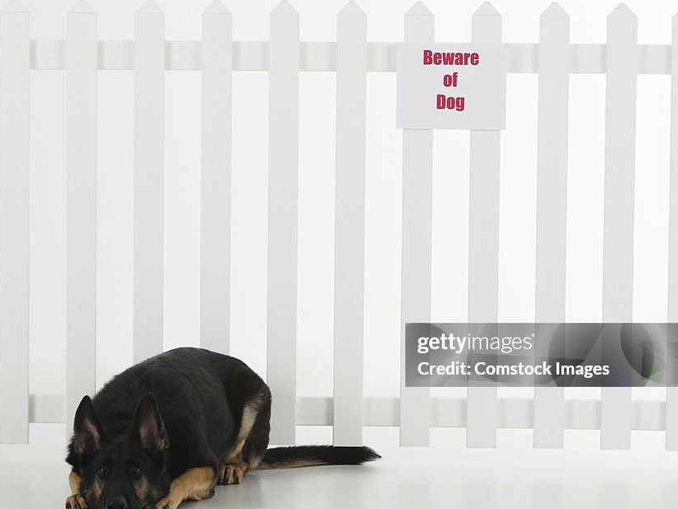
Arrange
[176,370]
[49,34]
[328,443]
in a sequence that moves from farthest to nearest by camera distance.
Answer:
[49,34] > [328,443] > [176,370]

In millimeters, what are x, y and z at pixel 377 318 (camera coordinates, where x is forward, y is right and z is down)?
(5853, 244, 401)

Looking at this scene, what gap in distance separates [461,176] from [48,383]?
9.34 feet

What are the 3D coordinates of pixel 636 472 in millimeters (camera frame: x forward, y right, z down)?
(3954, 1258, 921)

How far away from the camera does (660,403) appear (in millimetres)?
4074

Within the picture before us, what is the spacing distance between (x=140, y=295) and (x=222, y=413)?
88 centimetres

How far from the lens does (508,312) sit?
597cm

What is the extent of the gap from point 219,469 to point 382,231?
2.64 m

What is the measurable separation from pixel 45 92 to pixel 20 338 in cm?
220

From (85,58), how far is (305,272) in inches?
89.7

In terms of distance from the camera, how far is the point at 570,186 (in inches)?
238

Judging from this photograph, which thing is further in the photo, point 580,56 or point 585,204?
point 585,204

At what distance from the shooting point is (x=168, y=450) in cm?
304

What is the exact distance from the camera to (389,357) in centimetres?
584

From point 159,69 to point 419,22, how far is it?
1.15 meters

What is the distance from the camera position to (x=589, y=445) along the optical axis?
15.0 ft

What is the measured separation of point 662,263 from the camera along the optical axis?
604 cm

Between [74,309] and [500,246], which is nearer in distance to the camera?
[74,309]

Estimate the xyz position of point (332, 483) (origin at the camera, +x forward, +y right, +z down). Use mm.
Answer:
(3616, -24, 888)

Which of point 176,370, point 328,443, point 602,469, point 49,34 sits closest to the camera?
point 176,370

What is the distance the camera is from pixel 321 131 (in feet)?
19.3

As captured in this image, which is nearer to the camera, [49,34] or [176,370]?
[176,370]

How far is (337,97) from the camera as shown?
13.3 ft
